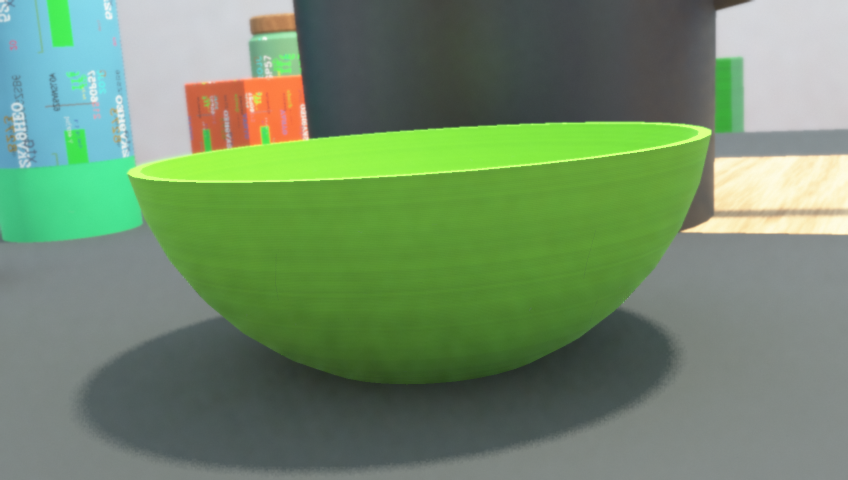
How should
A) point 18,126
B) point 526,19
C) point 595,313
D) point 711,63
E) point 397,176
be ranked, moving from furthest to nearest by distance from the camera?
1. point 18,126
2. point 711,63
3. point 526,19
4. point 595,313
5. point 397,176

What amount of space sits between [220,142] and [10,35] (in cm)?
19.9

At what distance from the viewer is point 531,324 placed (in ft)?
0.679

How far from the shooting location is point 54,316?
330 mm

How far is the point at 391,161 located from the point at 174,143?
3.051m

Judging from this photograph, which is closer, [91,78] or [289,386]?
[289,386]

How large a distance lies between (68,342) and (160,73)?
3.066 m

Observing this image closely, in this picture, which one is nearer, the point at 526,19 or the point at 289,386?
the point at 289,386

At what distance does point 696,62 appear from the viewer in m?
0.402

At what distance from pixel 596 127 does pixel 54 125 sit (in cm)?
32.1

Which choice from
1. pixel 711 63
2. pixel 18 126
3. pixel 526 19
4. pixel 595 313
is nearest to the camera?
pixel 595 313

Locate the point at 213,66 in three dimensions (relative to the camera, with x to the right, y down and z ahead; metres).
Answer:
(-0.709, -0.584, 3.195)

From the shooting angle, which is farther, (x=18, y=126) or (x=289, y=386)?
(x=18, y=126)

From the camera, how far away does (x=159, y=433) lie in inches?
8.22

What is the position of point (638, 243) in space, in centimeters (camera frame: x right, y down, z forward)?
(4.7, 0.1, 20.8)

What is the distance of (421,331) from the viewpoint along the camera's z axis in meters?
0.201

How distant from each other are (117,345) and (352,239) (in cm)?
13.1

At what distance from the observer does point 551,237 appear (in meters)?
0.191

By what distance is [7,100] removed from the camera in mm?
497

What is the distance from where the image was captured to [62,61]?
49.7cm

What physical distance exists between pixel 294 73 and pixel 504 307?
617 millimetres

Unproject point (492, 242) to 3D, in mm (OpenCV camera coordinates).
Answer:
(14, 0, 187)

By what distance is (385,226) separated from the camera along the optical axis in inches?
7.23
